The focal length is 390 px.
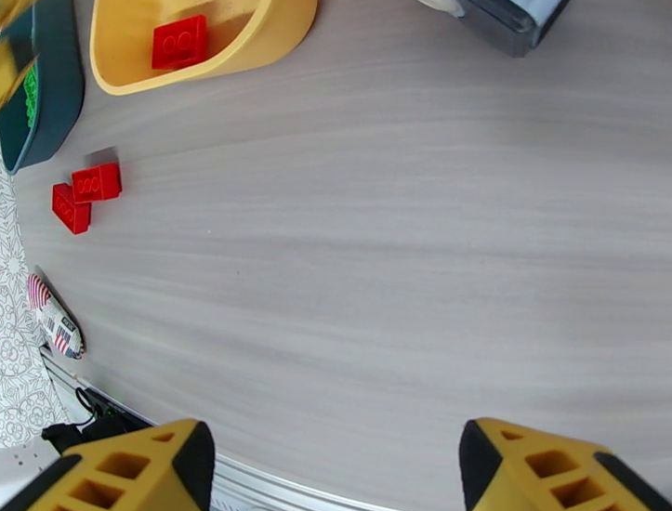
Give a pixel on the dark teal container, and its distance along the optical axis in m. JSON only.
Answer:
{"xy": [39, 84], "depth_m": 0.245}

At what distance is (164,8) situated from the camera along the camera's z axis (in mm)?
233

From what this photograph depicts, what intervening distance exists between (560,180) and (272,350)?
0.728 feet

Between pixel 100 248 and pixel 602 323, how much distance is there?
434 millimetres

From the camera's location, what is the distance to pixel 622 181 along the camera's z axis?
0.506ft

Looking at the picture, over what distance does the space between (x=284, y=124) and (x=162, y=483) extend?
8.11 inches

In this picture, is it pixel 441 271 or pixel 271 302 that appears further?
pixel 271 302

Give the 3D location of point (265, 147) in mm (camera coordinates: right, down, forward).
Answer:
(-44, -67, 236)

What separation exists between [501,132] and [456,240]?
6.2 centimetres

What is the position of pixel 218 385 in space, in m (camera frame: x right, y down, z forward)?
(-0.104, 0.115, 0.323)

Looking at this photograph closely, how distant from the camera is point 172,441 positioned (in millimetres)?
76

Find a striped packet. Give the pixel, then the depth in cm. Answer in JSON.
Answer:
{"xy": [53, 321], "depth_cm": 42.3}

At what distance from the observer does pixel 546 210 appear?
0.177 meters

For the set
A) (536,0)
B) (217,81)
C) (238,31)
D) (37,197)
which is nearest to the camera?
(536,0)

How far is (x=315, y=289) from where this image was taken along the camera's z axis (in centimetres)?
24.9

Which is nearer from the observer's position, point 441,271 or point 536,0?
point 536,0

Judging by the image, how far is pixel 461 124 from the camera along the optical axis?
0.604 feet

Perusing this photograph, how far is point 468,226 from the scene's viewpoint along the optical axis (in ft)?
0.648

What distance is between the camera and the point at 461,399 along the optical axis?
227 mm
